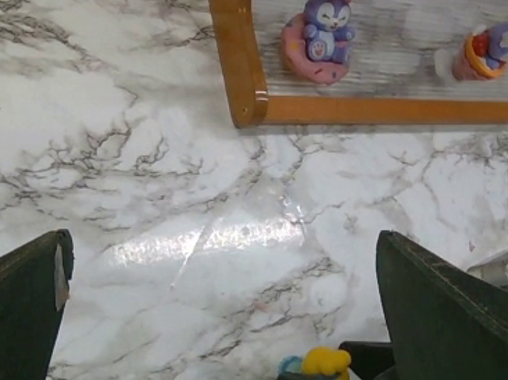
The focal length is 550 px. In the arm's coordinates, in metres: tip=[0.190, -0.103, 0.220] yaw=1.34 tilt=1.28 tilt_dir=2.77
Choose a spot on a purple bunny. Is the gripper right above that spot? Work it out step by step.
Purple bunny: at (326, 13)
Where the gripper would land: (87, 322)
Offset right in the image ≈ 0.142 m
Offset up in the image ≈ 0.227 m
Image right, in the arm's axes = (cos(yaw), sin(yaw)) = (cos(1.34), sin(1.34)) = (0.229, 0.973)
Image up, in the arm's axes = (-sin(yaw), cos(yaw)) = (-0.973, 0.229)
Move = offset right * image right + offset up * image up = 0.142 * (0.229, 0.973) + 0.227 * (-0.973, 0.229) = (-0.188, 0.190) m
Target = tip + move = (0.190, -0.103) + (-0.188, 0.190) = (0.002, 0.087) m
Distance to move = sqrt((-0.188)^2 + 0.190^2) = 0.267 m
Lined up (within 0.02 m)? 0.267 >= 0.02, so no
